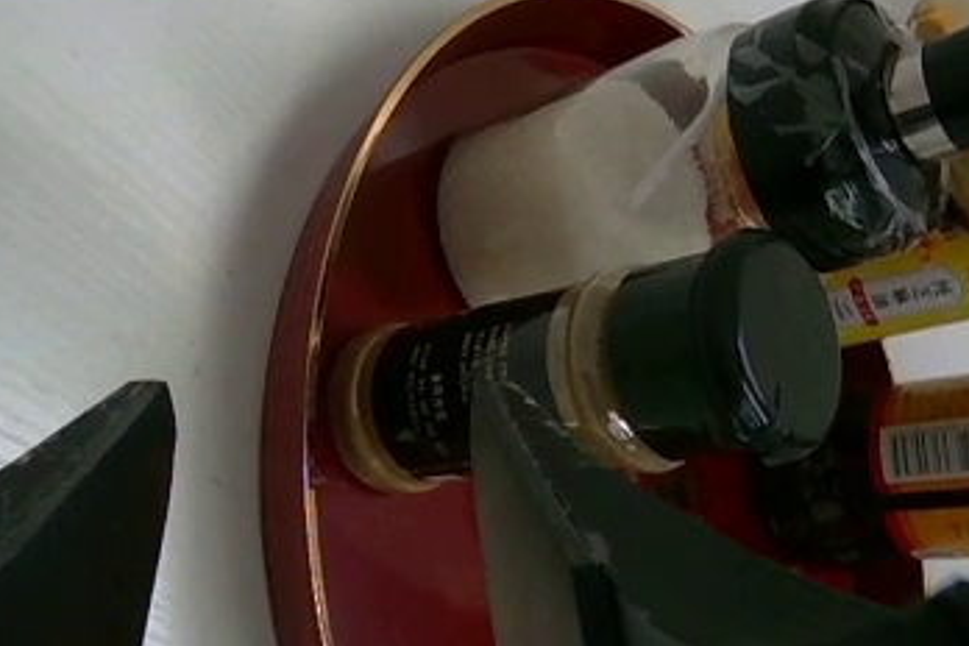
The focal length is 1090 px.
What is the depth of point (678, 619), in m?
0.069
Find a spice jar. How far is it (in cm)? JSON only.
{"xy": [691, 355], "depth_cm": 17.9}
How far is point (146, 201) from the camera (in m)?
0.234
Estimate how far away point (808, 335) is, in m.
0.190
